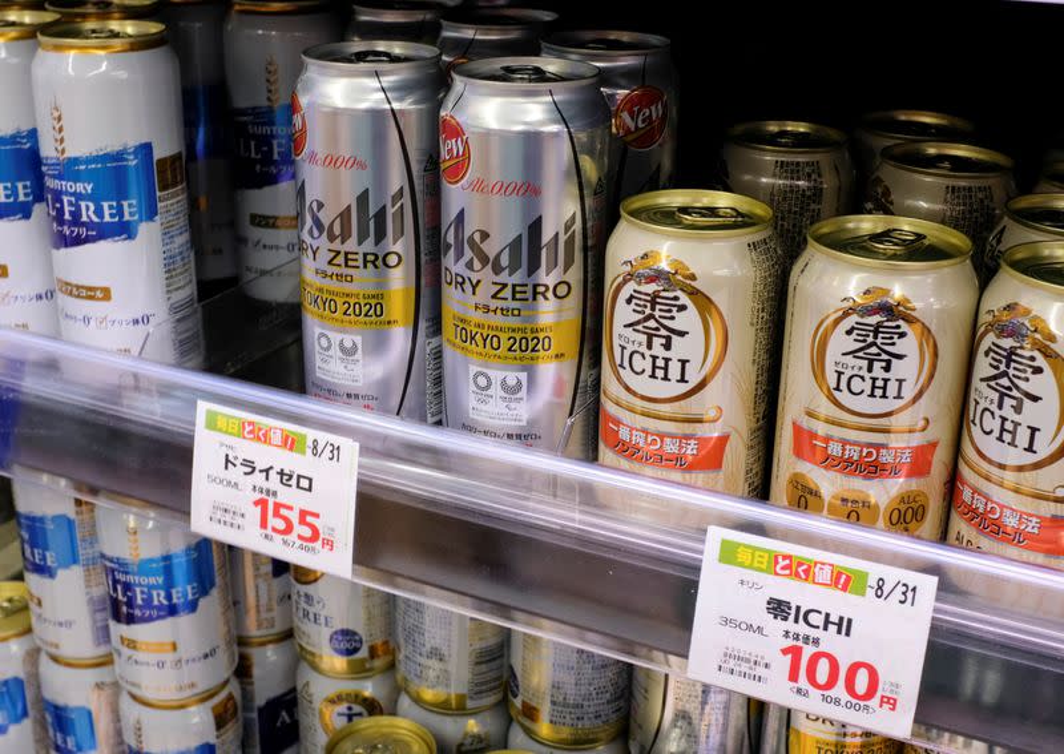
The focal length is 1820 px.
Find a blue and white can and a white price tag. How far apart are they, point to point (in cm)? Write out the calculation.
Blue and white can: at (166, 607), depth: about 86.4 cm
White price tag: at (813, 630), depth: about 60.1 cm
Difference across the image: about 26.8 cm
Depth difference = 86.4 - 60.1 = 26.3 cm
Total distance = sqrt(difference across the image^2 + depth difference^2) = sqrt(26.8^2 + 26.3^2) = 37.5 cm
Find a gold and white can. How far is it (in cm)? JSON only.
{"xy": [875, 373], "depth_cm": 62.5}
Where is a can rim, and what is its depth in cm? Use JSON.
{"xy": [890, 224], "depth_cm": 67.1}
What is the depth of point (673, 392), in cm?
65.4
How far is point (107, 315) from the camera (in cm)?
76.0
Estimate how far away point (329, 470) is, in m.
0.668
